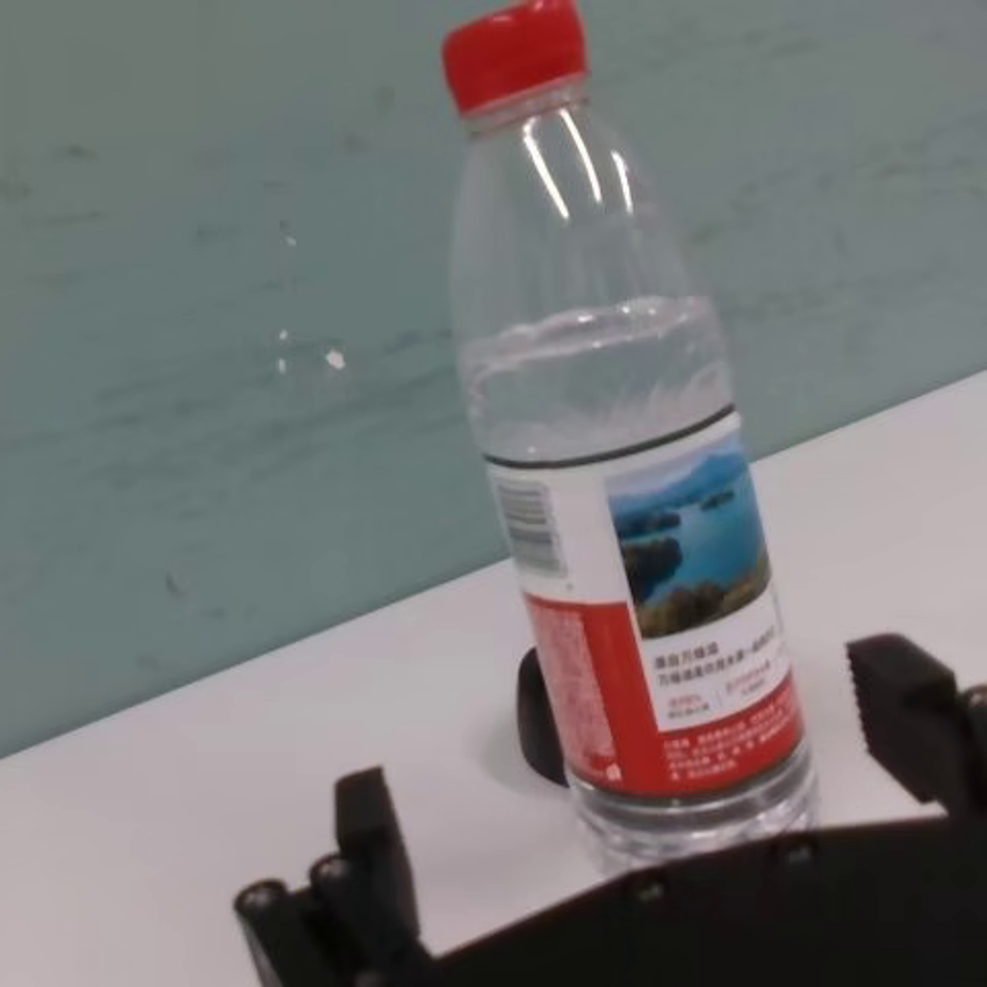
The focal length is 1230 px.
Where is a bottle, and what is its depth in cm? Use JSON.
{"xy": [591, 350], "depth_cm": 27.9}
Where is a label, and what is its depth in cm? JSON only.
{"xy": [638, 543], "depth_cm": 28.7}
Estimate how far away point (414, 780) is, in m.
0.43
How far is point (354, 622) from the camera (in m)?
0.59
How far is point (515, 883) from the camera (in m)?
0.35
